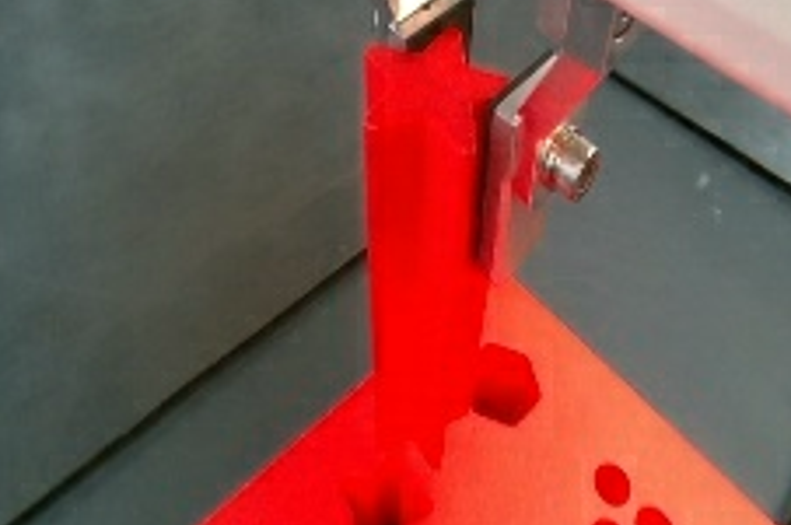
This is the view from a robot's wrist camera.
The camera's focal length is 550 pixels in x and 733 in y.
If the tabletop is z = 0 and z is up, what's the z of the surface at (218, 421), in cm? 0.0
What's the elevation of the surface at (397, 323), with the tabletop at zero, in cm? 13.1
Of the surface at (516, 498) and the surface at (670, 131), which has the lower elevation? surface at (670, 131)
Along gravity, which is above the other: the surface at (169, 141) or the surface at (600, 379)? surface at (169, 141)
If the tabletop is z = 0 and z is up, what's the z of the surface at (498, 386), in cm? 3.1
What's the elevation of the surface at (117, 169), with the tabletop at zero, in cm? 7.6
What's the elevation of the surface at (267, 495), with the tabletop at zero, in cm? 4.9
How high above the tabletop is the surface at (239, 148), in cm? 6.5
